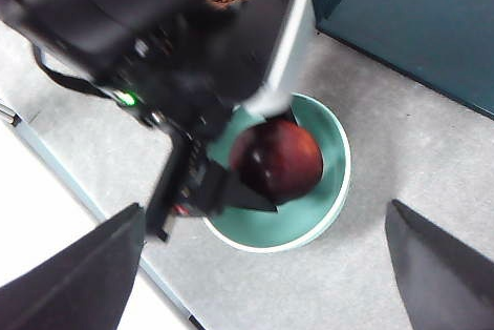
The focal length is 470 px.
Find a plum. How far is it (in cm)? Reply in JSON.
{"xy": [279, 158], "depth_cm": 30.7}
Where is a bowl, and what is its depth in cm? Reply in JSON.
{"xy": [335, 173], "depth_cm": 33.8}
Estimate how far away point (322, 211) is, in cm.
33.5
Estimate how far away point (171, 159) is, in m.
0.26
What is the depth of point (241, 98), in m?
0.24
